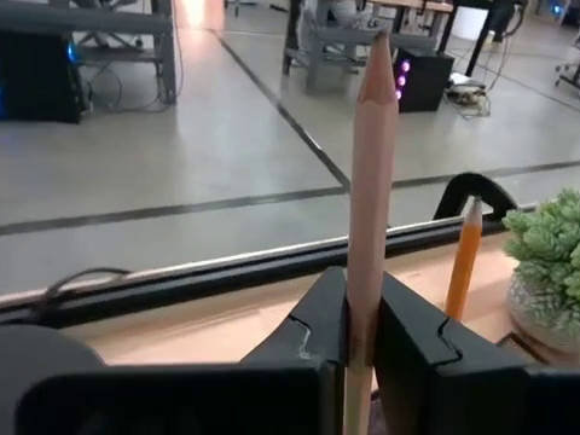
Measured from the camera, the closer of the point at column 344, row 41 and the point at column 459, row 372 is the point at column 459, row 372.
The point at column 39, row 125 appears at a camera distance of 250 cm.
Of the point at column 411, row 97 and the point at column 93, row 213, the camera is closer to the point at column 93, row 213.
